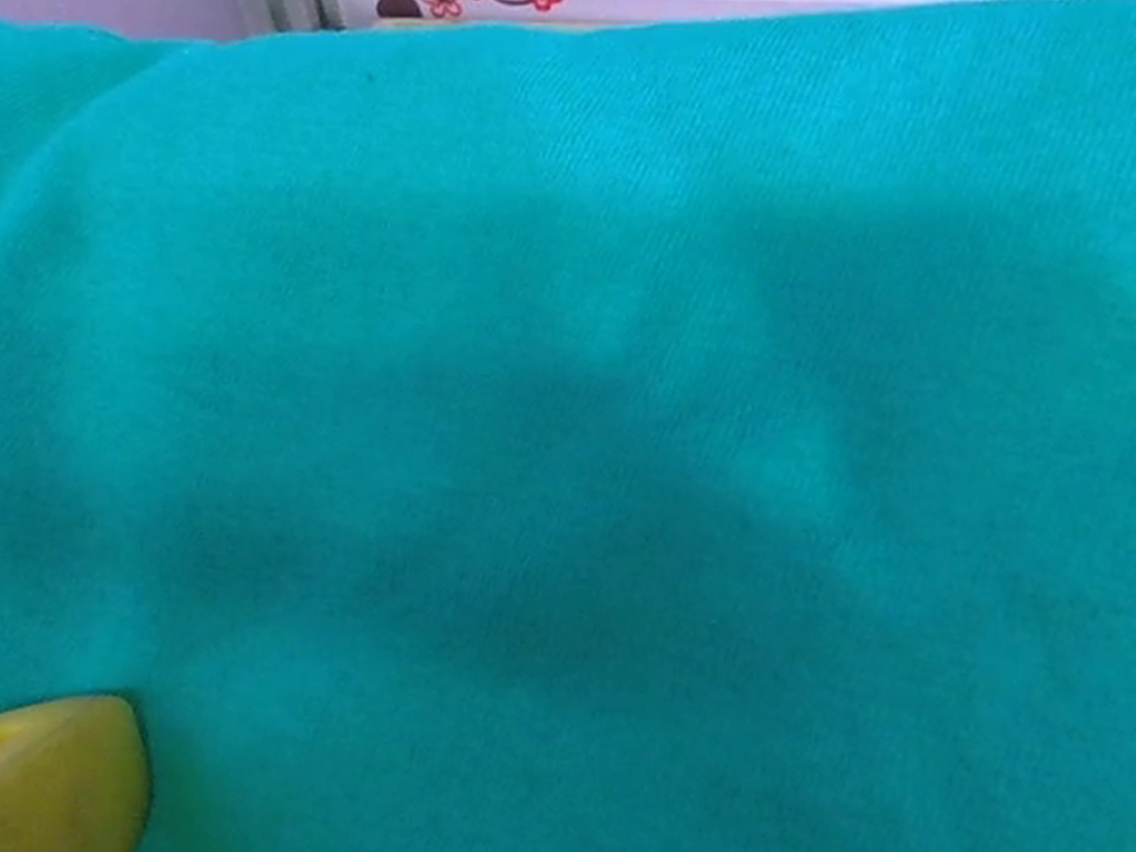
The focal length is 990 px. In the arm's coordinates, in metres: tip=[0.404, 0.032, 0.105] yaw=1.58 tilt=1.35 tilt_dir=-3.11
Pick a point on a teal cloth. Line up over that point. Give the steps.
Teal cloth: at (647, 501)
Spot straight below the gripper: (632, 689)
Gap right in the image: about 0.003 m
Gap up in the image: about 0.004 m
Image right, in the arm's axes = (cos(yaw), sin(yaw)) = (cos(1.58), sin(1.58)) = (-0.009, 1.000)
Image up, in the arm's axes = (-sin(yaw), cos(yaw)) = (-1.000, -0.009)
Move = gap right * image right + gap up * image up = 0.003 * (-0.009, 1.000) + 0.004 * (-1.000, -0.009) = (-0.004, 0.003) m
Target = tip + move = (0.404, 0.032) + (-0.004, 0.003) = (0.400, 0.035) m
Length of the move = sqrt((-0.004)^2 + 0.003^2) = 0.005 m
Lined up to begin with (within 0.02 m)? 0.005 < 0.02, so yes
